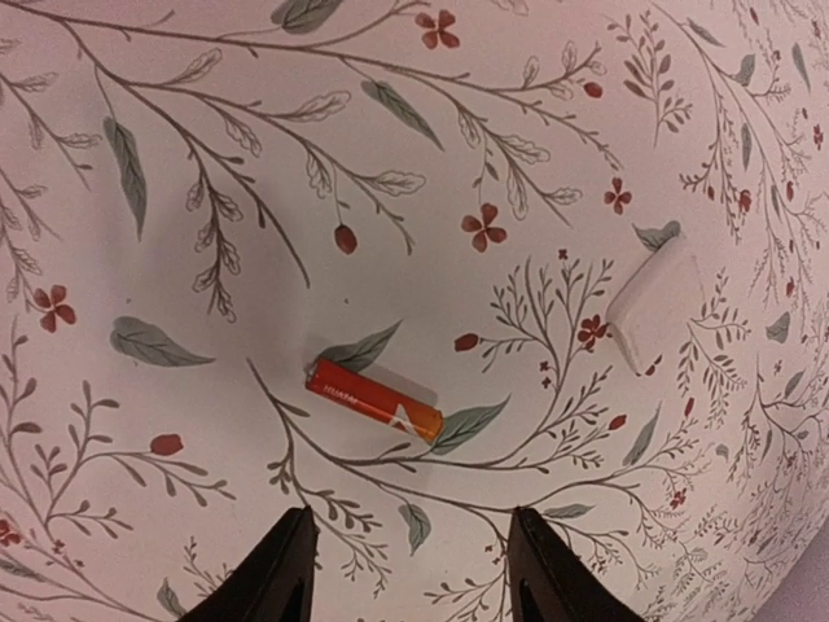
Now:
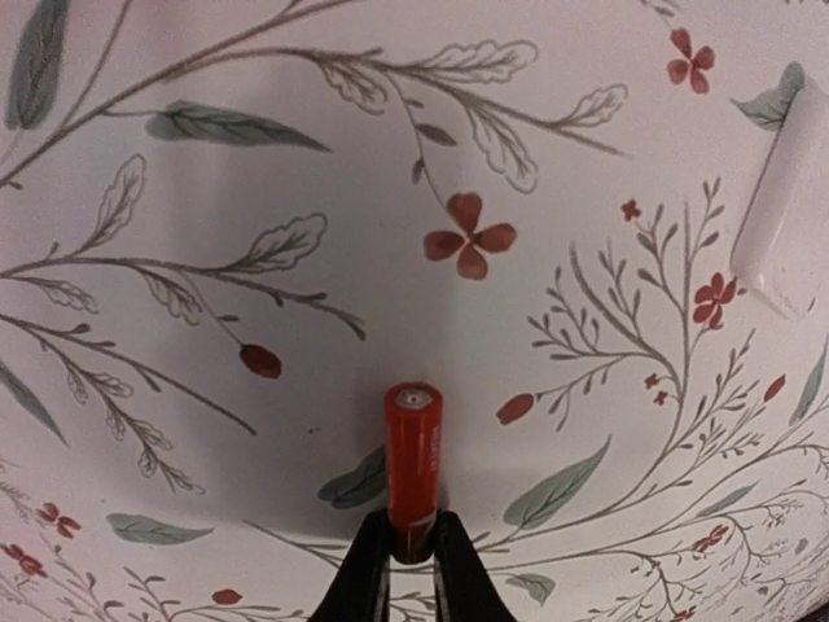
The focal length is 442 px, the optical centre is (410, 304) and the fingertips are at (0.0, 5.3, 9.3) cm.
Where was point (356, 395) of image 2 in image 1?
[386, 287]
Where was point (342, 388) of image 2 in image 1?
[381, 278]
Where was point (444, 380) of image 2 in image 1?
[438, 301]
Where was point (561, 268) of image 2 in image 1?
[519, 267]
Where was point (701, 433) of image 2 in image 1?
[563, 429]
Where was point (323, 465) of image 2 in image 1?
[337, 331]
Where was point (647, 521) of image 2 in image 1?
[510, 494]
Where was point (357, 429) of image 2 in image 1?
[373, 311]
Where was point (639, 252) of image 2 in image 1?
[559, 279]
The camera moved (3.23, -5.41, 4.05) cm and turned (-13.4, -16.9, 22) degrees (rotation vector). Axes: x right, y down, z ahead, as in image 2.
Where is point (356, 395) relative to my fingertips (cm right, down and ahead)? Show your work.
Match in image 1: (386, 287)
Lens distortion: small
Without the rotation = (386, 287) rotated by (13.4, 16.9, -22) degrees = (491, 166)
Parallax in y = 166 − 395 = -229 px
Pixels from centre = 166 − 304 = -138 px
Depth = (focal length × move down − pixels from centre × move ahead) / parallax = (442 × (-5.41) − (-138) × 4.05) / (-229) = (-2391.22 − (-558.9)) / (-229) = -1832.32 / (-229) = 8.0 cm
Right of the camera = (x − centre x) × depth / focal length = (356 − 410) × 8.0 / 442 = -1.0 cm
Down from the camera = (y − centre y) × depth / focal length = (395 − 304) × 8.0 / 442 = 1.6 cm
Offset = (right, down, depth) − fingertips = (-1.0, 1.6, 8.0) − (0.0, 5.3, 9.3) = (-1.0, -3.7, -1.3) cm
Between the fingers? no
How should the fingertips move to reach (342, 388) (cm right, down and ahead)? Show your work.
Match in image 1: (381, 278)
Lens distortion: small
Without the rotation = (381, 278) rotated by (13.4, 16.9, -22) degrees = (483, 159)
Parallax in y = 159 − 388 = -229 px
Pixels from centre = 159 − 304 = -145 px
Depth = (focal length × move down − pixels from centre × move ahead) / parallax = (442 × (-5.41) − (-145) × 4.05) / (-229) = (-2391.22 − (-587.25)) / (-229) = -1803.97 / (-229) = 7.9 cm
Right of the camera = (x − centre x) × depth / focal length = (342 − 410) × 7.9 / 442 = -1.2 cm
Down from the camera = (y − centre y) × depth / focal length = (388 − 304) × 7.9 / 442 = 1.5 cm
Offset = (right, down, depth) − fingertips = (-1.2, 1.5, 7.9) − (0.0, 5.3, 9.3) = (-1.2, -3.8, -1.4) cm
Between the fingers? no
